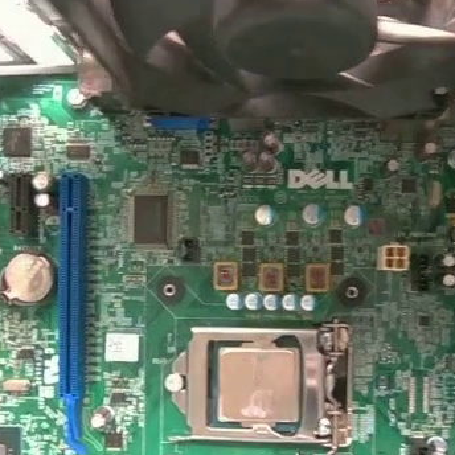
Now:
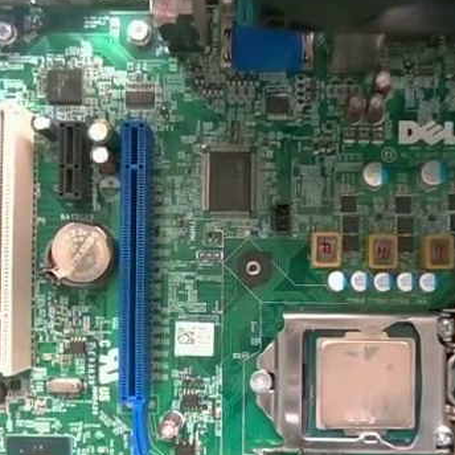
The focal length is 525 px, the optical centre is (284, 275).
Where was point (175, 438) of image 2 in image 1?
[104, 428]
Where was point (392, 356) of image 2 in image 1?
[279, 362]
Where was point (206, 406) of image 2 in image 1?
[131, 402]
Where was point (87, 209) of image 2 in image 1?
[35, 242]
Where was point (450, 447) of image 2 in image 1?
[329, 437]
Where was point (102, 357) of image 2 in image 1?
[47, 362]
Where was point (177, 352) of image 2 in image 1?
[108, 358]
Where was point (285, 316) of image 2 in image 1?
[193, 330]
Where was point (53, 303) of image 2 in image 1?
[8, 318]
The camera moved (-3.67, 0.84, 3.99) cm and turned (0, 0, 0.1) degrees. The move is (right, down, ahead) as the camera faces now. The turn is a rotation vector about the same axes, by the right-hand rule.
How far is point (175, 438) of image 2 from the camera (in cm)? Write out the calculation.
Match in image 1: (104, 428)
Lens distortion: small
With the camera's turn undone = (104, 428) rotated by (0, 0, -0.1) degrees = (104, 428)
Parallax in x = 104 - 175 = -71 px
Pixels from centre = 104 - 284 = -180 px
Depth = (focal length * move right - pixels from centre * move ahead) / parallax = (525 * (-3.67) - (-180) * 3.99) / (-71) = (-1926.75 - (-718.2)) / (-71) = -1208.55 / (-71) = 17.0 cm
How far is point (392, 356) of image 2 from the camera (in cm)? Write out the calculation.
Match in image 1: (279, 362)
Lens distortion: small
With the camera's turn undone = (279, 362) rotated by (0, 0, -0.1) degrees = (279, 362)
Parallax in x = 279 - 392 = -113 px
Pixels from centre = 279 - 284 = -5 px
Depth = (focal length * move right - pixels from centre * move ahead) / parallax = (525 * (-3.67) - (-5) * 3.99) / (-113) = (-1926.75 - (-19.95)) / (-113) = -1906.8 / (-113) = 16.9 cm
